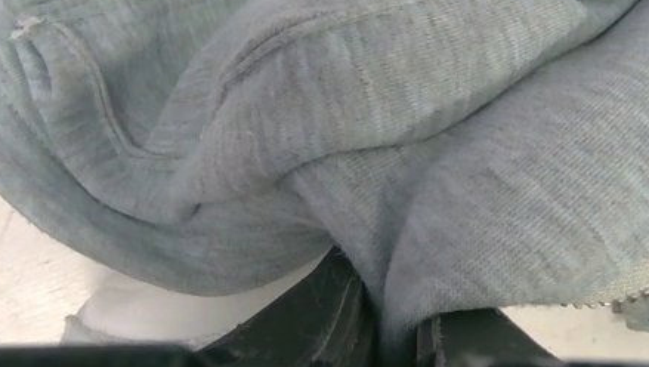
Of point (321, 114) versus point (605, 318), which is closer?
point (321, 114)

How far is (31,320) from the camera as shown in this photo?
0.34 metres

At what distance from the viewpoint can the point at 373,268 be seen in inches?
4.42

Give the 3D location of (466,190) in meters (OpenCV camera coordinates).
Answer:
(0.024, 0.001, 0.107)

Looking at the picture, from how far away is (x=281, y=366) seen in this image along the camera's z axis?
73 mm

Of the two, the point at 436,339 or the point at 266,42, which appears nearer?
the point at 436,339

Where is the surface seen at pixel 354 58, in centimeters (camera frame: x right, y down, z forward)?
(0.6, -2.3, 11.8)

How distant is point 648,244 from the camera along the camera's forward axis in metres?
0.10

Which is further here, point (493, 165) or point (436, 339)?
point (493, 165)

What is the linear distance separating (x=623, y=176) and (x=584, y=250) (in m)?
0.01

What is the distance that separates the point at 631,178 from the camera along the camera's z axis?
101mm

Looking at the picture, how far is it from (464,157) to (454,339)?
0.04 metres

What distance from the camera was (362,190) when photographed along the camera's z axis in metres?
0.12

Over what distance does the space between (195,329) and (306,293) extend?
23.4 centimetres

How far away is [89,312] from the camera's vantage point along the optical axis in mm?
339

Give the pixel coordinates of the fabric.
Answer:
[466, 95]

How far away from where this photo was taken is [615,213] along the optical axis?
0.10 metres
